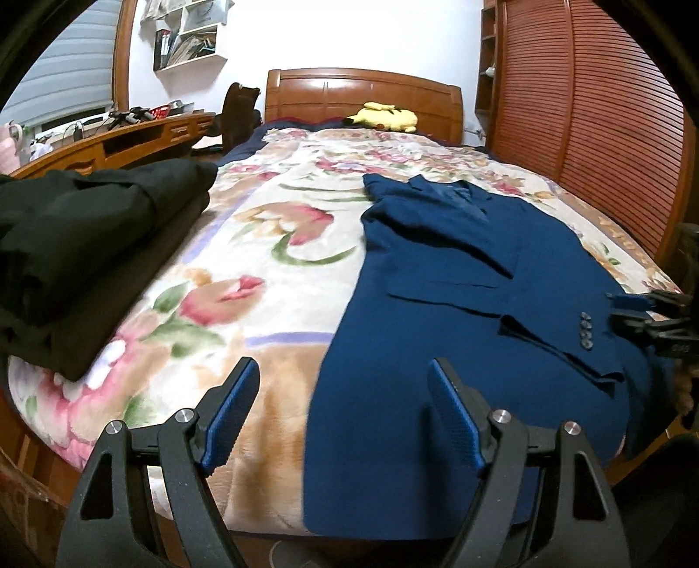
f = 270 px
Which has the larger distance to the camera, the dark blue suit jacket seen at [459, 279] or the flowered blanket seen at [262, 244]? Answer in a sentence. Between the flowered blanket seen at [262, 244] and the dark blue suit jacket seen at [459, 279], the one that lies farther from the camera is the flowered blanket.
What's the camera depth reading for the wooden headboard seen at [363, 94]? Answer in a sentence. The z-distance from the camera to the wooden headboard seen at [363, 94] is 54.6in.
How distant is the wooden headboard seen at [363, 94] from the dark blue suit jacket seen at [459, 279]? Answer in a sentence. The 3D distance between the dark blue suit jacket seen at [459, 279] and the wooden headboard seen at [363, 94] comes to 67.6in.
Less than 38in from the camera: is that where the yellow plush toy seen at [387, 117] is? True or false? False
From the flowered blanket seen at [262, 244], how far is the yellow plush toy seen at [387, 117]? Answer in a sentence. The segment joining the flowered blanket seen at [262, 244] and the yellow plush toy seen at [387, 117] has a length of 58.2in.
